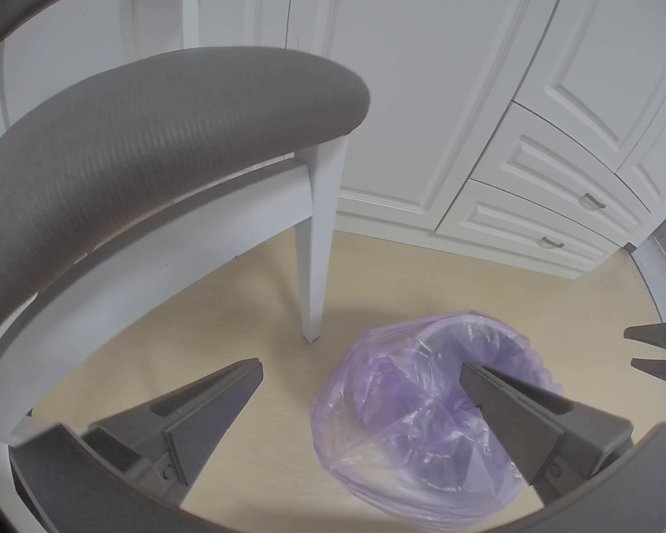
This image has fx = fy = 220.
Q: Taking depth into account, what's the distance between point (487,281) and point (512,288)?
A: They're about 0.107 m apart.
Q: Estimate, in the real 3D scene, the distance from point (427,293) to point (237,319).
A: Somewhere around 0.459 m.
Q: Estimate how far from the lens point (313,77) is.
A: 0.078 m.
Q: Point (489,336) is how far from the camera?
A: It's about 0.246 m away.
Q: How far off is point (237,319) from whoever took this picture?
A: It's 0.451 m away.
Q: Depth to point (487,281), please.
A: 0.569 m.
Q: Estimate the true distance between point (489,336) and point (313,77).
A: Roughly 0.330 m in a straight line.
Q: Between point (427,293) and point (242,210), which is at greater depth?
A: The farther one is point (427,293).
